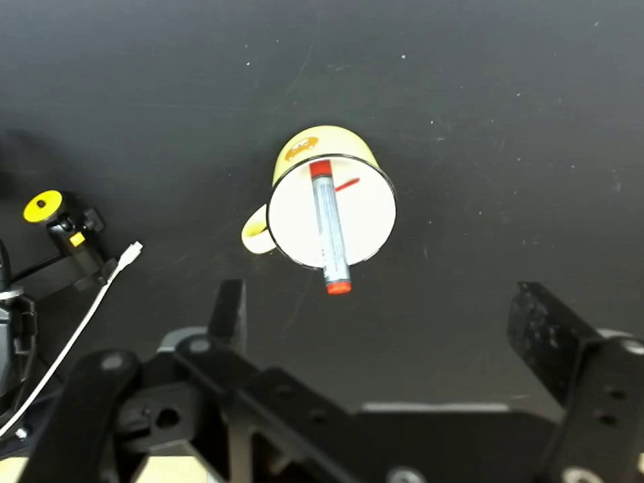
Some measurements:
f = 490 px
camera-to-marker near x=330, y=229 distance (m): 0.373
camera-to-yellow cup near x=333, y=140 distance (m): 0.374
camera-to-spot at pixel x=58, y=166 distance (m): 0.417
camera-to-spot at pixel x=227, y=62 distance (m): 0.385
